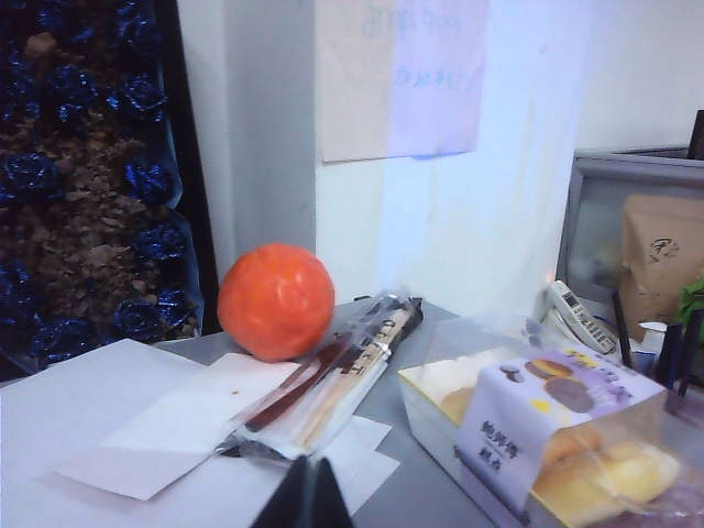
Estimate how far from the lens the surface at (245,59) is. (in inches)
Close to 24.2 inches.
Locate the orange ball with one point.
(274,303)
